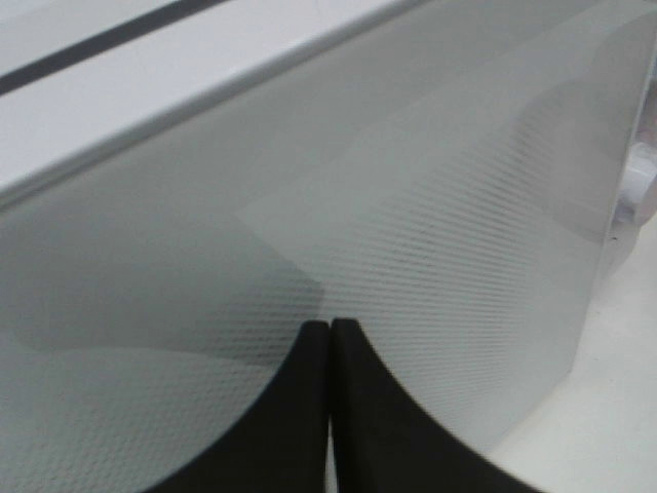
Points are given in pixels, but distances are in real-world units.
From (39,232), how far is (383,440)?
63 millimetres

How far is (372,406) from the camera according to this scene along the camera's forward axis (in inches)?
3.15

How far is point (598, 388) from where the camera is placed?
28.8cm

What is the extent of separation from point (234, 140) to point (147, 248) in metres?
0.026

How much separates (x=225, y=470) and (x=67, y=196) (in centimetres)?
5.0

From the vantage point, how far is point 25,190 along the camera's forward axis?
8.0cm

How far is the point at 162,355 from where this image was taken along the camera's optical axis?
11.0cm

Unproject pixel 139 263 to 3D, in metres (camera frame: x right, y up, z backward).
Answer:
(-0.035, -0.007, -0.096)

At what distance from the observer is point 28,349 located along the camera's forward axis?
92 millimetres

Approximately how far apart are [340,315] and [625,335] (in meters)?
0.248

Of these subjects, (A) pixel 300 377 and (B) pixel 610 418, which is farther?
(B) pixel 610 418

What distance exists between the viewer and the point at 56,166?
0.081m

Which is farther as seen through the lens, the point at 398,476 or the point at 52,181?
the point at 52,181

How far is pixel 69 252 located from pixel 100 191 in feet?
0.039

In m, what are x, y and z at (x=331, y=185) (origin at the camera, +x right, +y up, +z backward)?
(0.001, 0.009, -0.114)

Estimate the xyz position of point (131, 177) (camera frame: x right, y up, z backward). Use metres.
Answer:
(-0.034, 0.008, -0.088)

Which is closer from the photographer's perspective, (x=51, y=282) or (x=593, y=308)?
(x=51, y=282)

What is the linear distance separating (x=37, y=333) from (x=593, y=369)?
29.8 centimetres

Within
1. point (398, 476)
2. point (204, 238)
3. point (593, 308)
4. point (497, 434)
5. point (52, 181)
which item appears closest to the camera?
point (398, 476)

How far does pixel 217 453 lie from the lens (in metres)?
0.067

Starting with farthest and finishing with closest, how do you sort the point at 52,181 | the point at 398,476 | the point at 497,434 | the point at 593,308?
the point at 593,308 → the point at 497,434 → the point at 52,181 → the point at 398,476

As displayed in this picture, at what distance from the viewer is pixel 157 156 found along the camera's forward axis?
8.9 cm

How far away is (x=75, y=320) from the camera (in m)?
0.095
